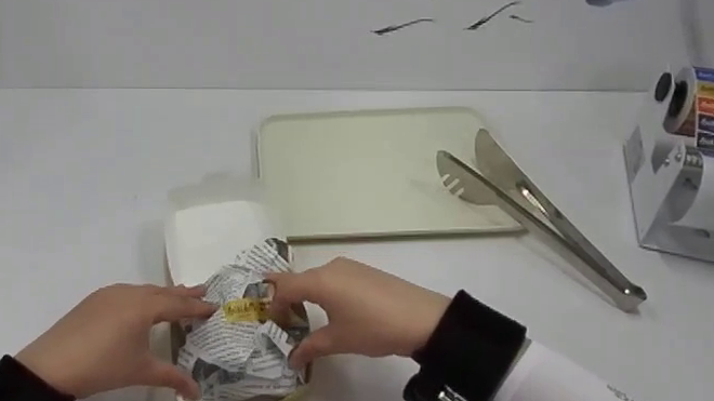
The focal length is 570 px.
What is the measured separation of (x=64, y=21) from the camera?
2.446 ft

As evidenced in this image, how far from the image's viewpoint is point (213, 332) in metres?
0.477

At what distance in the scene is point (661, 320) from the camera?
62.8cm

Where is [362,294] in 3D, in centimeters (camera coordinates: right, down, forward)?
(0.2, 7.0, 44.8)

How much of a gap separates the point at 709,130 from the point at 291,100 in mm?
475

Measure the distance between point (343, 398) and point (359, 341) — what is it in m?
0.102

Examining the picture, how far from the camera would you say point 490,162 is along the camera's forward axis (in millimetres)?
737

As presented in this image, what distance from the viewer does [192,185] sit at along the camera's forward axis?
622 millimetres

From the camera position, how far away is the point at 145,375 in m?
0.437

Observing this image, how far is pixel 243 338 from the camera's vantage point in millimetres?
476

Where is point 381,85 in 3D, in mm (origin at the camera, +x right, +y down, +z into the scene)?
(34, -168, 864)

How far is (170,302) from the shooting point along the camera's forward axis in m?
0.457

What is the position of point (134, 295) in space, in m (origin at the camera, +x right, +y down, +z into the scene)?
(-0.177, 0.078, 0.442)

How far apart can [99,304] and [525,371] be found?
312 mm

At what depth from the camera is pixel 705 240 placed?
0.707m
